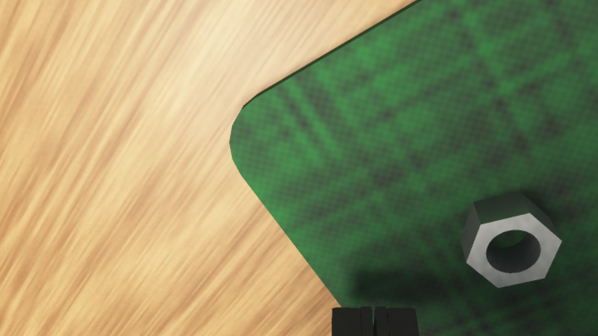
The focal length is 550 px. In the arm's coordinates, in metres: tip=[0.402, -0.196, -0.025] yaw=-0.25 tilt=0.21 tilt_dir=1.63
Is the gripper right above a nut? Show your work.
Nut: at (518, 256)
Spot straight below the gripper: (372, 292)
Gap right in the image ≈ 0.029 m
Gap up in the image ≈ 0.015 m
Image right, in the arm's axes = (cos(yaw), sin(yaw)) = (cos(-0.25), sin(-0.25)) = (0.969, -0.247)
Image up, in the arm's axes = (-sin(yaw), cos(yaw)) = (0.247, 0.969)
Move = gap right × image right + gap up × image up = 0.029 × (0.969, -0.247) + 0.015 × (0.247, 0.969) = (0.032, 0.007) m
New position = tip + move = (0.402, -0.196) + (0.032, 0.007) = (0.434, -0.189) m
Length of the move = √(0.032² + 0.007²) = 0.033 m
Lined up (within 0.02 m)? 0.033 ≥ 0.02, so no
